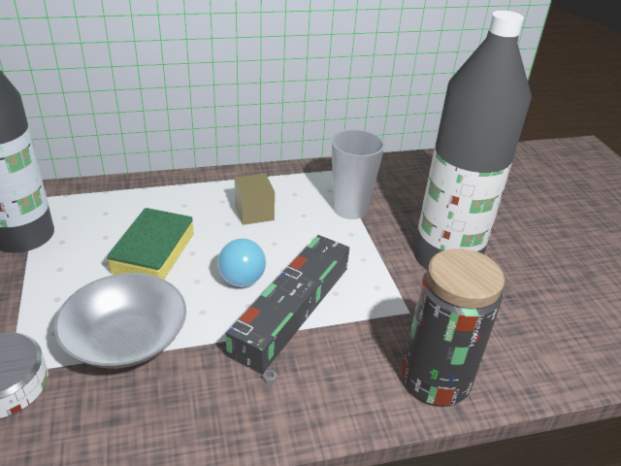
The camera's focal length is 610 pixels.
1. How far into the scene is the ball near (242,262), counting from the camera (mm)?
About 695 millimeters.
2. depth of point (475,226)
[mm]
About 718 millimeters.
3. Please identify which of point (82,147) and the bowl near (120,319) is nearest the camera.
The bowl near (120,319).
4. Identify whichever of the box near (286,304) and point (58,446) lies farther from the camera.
The box near (286,304).
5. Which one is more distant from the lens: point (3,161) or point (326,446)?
Point (3,161).
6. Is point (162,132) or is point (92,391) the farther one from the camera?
Point (162,132).
